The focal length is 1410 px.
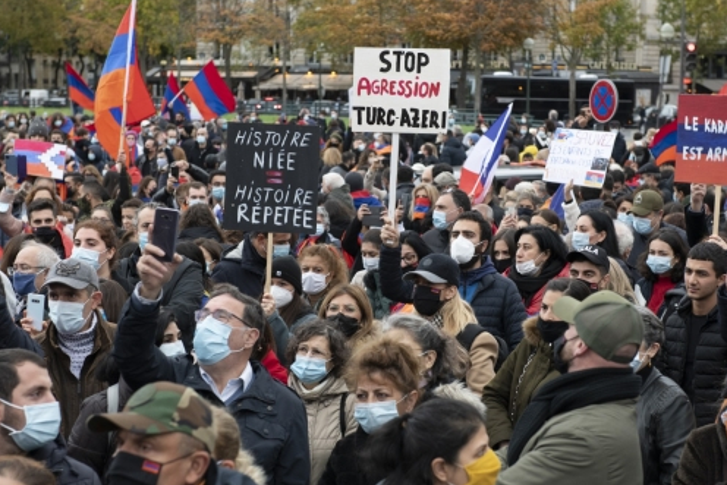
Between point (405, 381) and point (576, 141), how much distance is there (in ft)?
29.6

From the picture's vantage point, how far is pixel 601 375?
4.62m

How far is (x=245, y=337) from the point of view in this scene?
550 cm

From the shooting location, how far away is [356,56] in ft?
33.0

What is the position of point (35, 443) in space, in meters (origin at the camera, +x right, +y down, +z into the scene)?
(-1.13, 0.69, 4.87)

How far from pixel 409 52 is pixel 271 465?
5357mm

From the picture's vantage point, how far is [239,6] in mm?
68591

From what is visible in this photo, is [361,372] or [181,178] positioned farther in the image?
[181,178]

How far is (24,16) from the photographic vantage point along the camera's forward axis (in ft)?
243

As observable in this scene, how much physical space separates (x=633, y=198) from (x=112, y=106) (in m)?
6.61

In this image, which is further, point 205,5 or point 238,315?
point 205,5

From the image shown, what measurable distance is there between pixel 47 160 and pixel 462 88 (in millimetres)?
40132

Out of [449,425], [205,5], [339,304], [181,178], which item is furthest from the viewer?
[205,5]

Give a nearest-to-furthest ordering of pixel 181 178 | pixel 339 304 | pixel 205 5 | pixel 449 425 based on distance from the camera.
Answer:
pixel 449 425 → pixel 339 304 → pixel 181 178 → pixel 205 5

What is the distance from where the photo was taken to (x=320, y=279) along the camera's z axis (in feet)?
27.8

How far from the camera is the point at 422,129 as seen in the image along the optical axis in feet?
32.7

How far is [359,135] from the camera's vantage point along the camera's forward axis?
30.8 metres

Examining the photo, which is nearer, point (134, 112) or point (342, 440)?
point (342, 440)

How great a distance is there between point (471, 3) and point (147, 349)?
4737cm

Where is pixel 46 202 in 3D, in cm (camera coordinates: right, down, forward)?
(-229, -29, 1018)

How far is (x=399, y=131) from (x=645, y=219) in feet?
9.12

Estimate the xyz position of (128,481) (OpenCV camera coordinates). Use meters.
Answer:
(-0.60, 0.61, 3.56)

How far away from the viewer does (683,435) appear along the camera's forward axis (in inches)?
229
